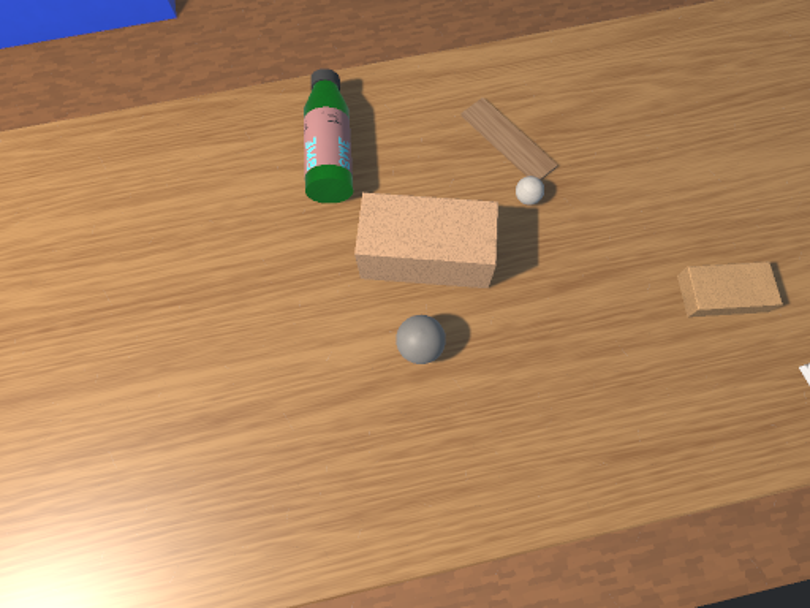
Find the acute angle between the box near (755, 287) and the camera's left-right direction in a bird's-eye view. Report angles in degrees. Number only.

3

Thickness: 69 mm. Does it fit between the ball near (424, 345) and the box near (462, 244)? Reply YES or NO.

NO

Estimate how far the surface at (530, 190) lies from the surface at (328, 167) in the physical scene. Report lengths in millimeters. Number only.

191

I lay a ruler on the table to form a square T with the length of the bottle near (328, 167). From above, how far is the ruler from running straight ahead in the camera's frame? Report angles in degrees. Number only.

86

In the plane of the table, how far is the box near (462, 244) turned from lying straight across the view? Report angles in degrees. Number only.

5

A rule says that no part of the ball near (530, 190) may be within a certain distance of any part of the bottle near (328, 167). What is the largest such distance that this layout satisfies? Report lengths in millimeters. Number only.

157

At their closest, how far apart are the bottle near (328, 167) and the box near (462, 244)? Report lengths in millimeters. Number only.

26

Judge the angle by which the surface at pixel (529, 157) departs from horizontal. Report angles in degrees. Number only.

0

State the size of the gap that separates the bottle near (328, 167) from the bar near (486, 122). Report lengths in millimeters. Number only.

117

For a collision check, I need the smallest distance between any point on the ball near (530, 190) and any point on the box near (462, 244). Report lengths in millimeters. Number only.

39

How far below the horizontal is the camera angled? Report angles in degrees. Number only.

70

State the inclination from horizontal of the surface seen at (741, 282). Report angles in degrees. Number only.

0

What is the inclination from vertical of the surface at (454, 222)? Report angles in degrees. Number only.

90

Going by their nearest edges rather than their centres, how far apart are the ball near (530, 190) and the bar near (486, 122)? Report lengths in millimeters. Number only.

6

